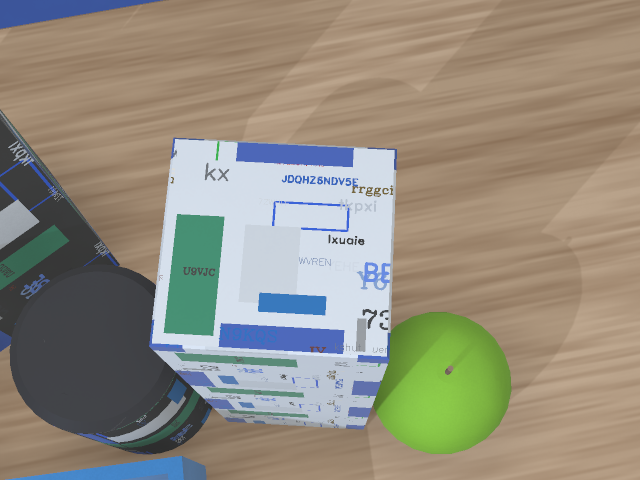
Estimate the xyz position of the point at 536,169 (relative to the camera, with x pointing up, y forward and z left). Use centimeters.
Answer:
(3.9, 49.4, -11.9)

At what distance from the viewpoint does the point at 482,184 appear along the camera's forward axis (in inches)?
19.35

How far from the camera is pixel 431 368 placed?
1.315 ft

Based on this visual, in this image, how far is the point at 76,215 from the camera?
1.311 ft

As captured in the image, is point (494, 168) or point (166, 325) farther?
point (494, 168)

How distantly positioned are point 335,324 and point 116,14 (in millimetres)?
334

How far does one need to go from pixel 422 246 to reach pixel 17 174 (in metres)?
0.222

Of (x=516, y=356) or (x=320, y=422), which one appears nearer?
(x=320, y=422)

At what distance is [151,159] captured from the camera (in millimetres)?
498

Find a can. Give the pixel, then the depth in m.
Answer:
(102, 363), 0.342 m

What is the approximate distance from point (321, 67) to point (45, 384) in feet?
0.833

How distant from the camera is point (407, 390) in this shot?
40.2cm

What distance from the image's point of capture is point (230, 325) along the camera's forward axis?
257 mm

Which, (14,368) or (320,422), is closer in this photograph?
(14,368)

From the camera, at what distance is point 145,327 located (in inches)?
13.62

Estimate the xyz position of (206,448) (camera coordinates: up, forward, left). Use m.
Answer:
(-0.104, 0.452, 0.057)

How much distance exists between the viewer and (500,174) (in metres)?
0.493

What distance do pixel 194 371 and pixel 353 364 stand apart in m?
0.061
